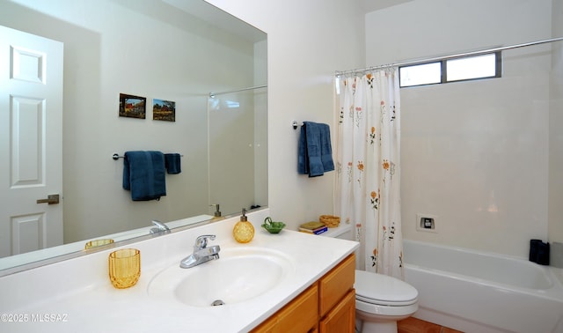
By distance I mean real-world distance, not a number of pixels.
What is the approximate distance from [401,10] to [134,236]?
3148mm

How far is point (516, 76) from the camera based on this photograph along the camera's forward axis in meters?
2.29

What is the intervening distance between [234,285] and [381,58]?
2783 millimetres

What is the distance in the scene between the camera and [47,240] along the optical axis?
83 cm

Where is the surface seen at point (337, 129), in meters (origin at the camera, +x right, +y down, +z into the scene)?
(0.47, -0.31, 2.31)

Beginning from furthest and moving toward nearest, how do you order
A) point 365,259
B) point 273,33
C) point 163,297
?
point 365,259 → point 273,33 → point 163,297

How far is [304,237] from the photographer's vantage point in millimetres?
1398

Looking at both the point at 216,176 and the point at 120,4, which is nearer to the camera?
the point at 120,4

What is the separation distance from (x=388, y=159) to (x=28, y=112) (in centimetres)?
196

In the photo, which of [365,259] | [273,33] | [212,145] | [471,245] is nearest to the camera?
[212,145]

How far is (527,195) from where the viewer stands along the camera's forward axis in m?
2.28

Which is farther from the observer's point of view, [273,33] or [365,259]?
[365,259]

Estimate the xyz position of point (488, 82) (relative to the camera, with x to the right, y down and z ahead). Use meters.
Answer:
(1.83, -0.74, 2.42)

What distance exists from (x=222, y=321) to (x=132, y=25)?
1.07 metres

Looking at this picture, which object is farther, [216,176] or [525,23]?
[525,23]

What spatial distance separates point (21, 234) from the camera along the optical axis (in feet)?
2.55

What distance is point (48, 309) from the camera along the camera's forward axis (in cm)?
72

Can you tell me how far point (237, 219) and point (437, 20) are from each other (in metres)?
2.71

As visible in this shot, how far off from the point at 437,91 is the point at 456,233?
4.47 feet

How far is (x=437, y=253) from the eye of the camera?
260cm

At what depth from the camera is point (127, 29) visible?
1.02 meters

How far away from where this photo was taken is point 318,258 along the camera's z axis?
3.62 feet

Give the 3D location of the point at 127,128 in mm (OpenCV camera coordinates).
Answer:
(-579, -144, 1029)
